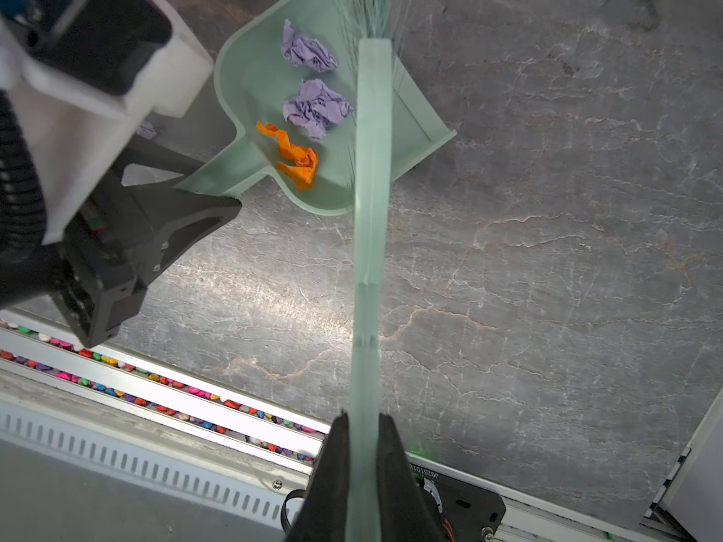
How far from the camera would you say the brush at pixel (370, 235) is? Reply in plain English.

The brush at pixel (370, 235) sits about 8.9 cm away.

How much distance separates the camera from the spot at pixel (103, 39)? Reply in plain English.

Estimated at 8.6 cm.

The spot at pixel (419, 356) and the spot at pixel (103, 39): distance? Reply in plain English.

About 28.1 cm apart.

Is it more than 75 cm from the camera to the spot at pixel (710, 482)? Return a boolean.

false

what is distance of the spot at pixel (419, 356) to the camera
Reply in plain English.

About 29.3 cm.

